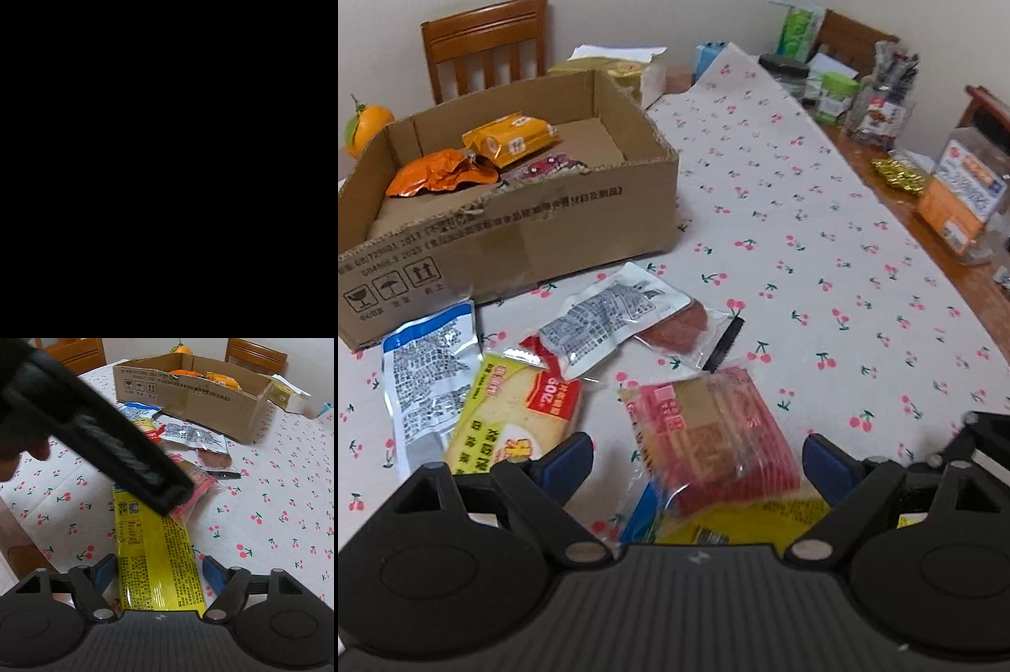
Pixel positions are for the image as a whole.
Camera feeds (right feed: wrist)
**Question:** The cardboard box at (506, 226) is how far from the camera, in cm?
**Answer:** 19.4 centimetres

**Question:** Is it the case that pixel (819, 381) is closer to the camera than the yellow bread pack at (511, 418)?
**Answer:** Nope

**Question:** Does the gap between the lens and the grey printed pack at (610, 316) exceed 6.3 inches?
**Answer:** Yep

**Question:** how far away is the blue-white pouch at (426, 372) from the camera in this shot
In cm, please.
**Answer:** 19.0 centimetres

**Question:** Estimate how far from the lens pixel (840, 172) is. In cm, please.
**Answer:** 35.8 centimetres

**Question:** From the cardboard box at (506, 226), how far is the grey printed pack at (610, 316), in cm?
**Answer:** 7.9 centimetres

